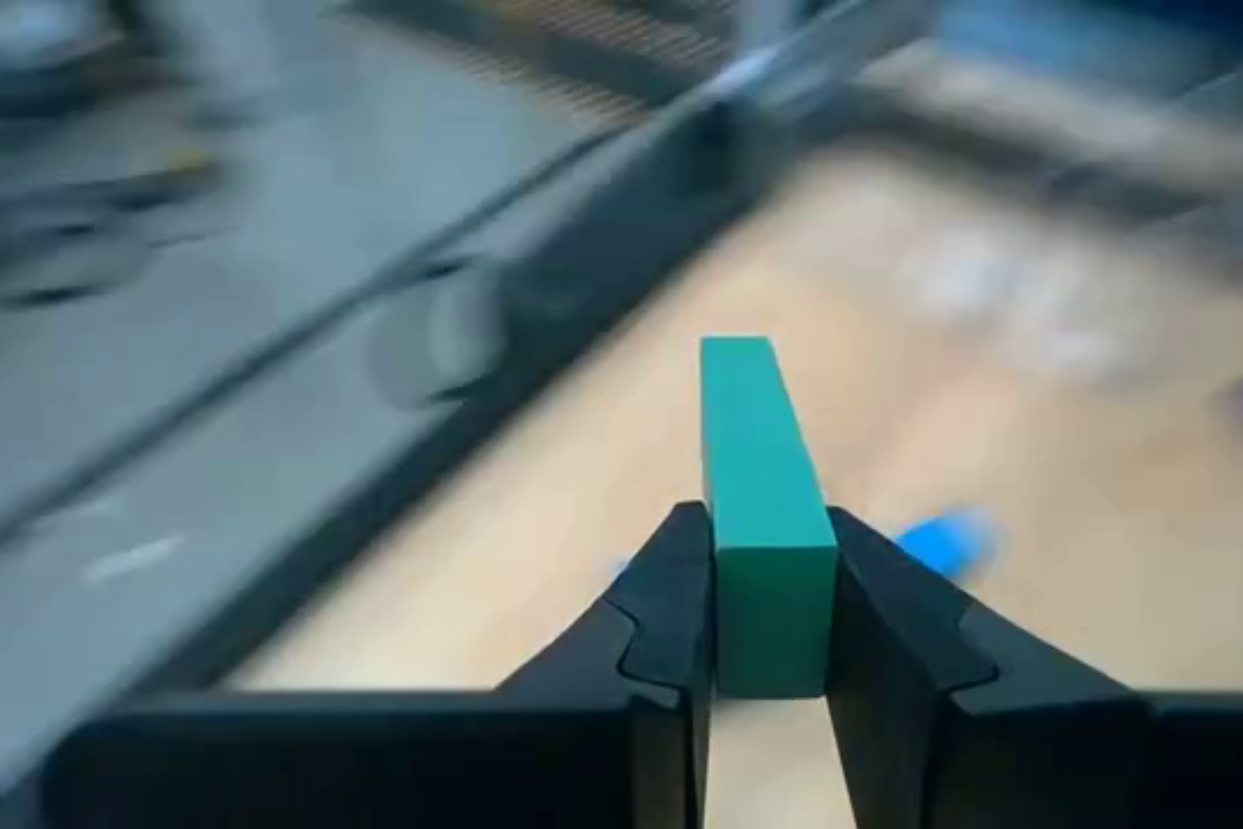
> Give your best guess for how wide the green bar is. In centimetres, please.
1.5cm.
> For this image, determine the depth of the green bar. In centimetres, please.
9.3cm.
